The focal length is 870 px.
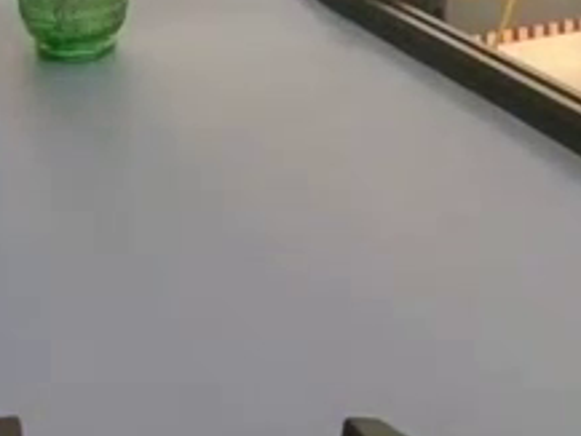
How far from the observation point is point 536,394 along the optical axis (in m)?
0.295

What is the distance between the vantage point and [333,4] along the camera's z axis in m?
0.638

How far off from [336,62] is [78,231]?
23.1cm

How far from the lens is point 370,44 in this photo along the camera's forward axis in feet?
1.901

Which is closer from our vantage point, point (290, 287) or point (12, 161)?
point (290, 287)

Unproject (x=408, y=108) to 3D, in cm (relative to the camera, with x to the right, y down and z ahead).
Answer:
(5.9, -5.7, 48.9)

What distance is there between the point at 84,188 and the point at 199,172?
0.182 ft

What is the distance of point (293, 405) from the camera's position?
280mm

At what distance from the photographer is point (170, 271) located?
34.3 cm

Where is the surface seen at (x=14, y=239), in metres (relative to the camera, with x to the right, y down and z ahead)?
(-0.118, 0.008, 0.357)

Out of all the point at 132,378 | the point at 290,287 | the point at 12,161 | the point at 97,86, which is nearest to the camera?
the point at 132,378

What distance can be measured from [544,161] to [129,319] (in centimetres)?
22.5

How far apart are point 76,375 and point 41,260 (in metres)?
0.077

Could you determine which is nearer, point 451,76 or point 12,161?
point 12,161

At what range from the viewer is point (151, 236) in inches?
14.34

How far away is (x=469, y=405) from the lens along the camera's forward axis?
0.287 m

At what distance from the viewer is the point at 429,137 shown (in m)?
0.458

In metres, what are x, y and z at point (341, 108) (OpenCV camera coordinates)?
(0.024, -0.057, 0.483)

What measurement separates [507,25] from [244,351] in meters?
2.633

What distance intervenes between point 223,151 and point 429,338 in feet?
0.535

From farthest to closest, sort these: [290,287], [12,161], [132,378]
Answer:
[12,161], [290,287], [132,378]

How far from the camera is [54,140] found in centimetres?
43.9

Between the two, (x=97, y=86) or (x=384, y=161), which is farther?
(x=97, y=86)
